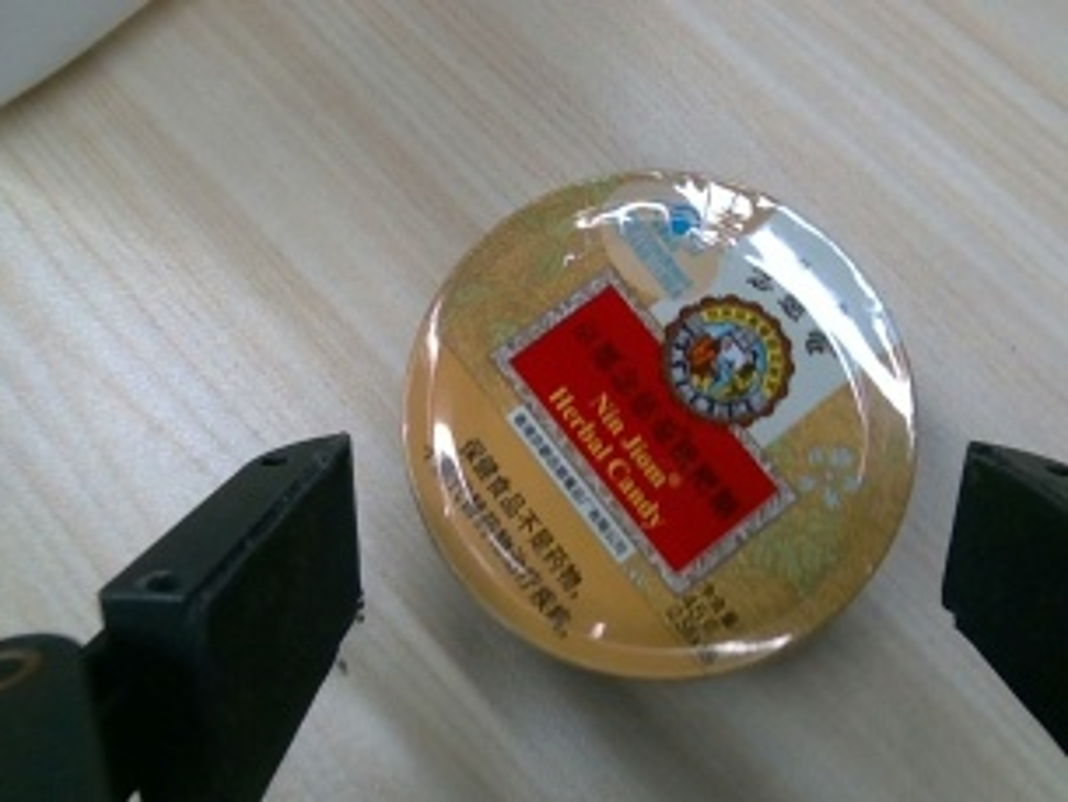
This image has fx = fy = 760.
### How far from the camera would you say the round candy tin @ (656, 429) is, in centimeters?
Relative to the camera, the round candy tin @ (656, 429) sits at a depth of 9.8 cm.

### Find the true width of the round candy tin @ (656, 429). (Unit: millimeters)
To grasp the round candy tin @ (656, 429), the gripper must open about 66 mm.

